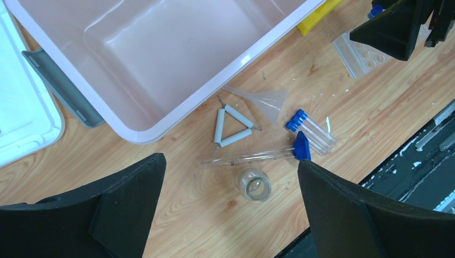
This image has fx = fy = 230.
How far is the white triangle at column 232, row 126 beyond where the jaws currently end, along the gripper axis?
Approximately 16.9cm.

